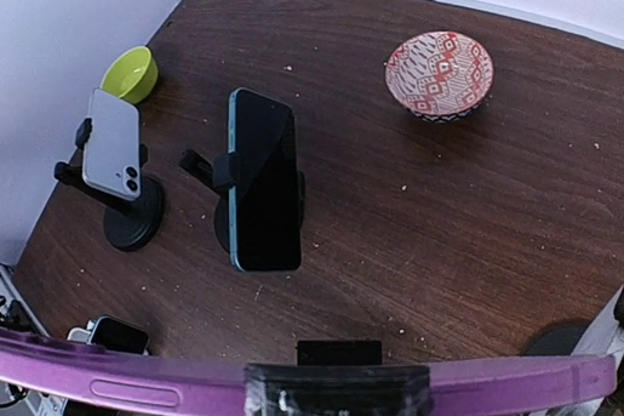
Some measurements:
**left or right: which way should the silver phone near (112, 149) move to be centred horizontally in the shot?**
Right.

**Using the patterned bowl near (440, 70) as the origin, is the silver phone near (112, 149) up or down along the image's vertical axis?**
Down.

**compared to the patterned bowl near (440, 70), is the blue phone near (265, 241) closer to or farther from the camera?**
Closer.

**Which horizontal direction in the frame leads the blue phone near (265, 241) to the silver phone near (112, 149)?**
Left.

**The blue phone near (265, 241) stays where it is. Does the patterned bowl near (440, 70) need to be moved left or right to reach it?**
Left.

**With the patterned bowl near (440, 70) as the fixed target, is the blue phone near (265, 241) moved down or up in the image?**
Up.

